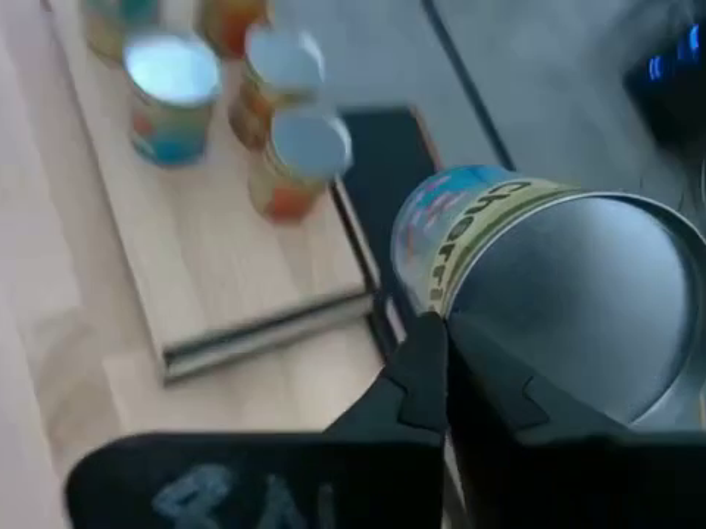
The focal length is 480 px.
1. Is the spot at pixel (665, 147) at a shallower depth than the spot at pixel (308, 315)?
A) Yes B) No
B
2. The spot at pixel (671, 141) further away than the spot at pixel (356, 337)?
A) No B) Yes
B
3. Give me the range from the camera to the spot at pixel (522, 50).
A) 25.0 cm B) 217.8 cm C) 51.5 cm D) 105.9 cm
B
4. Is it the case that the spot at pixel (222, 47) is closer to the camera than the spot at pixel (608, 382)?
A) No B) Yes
A
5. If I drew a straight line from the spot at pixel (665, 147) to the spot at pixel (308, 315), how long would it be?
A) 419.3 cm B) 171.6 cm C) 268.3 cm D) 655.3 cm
C
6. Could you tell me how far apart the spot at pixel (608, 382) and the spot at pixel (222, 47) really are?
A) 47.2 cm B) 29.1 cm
A
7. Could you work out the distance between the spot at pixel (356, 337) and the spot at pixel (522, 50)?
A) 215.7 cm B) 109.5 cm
A
